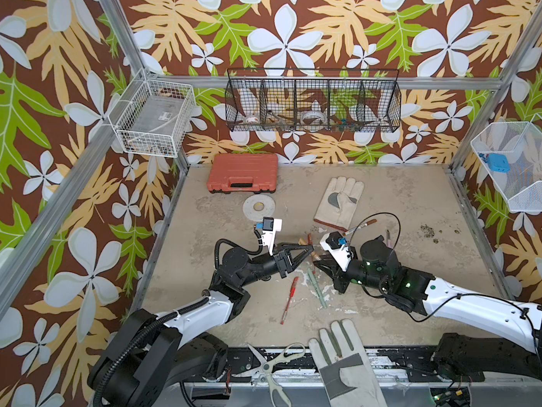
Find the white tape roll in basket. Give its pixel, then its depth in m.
(313, 119), 1.103 m
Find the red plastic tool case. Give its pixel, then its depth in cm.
(249, 173), 116.3 cm
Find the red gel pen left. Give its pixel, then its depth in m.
(296, 280), 0.906 m
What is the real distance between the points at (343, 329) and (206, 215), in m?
0.636
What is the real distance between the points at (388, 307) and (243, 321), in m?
0.436
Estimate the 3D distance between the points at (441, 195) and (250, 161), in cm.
79.5
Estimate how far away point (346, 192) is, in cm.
112.2
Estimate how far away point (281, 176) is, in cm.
119.3
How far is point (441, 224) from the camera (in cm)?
104.5
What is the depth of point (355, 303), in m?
0.864
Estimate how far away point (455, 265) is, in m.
0.945
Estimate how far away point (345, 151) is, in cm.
121.9
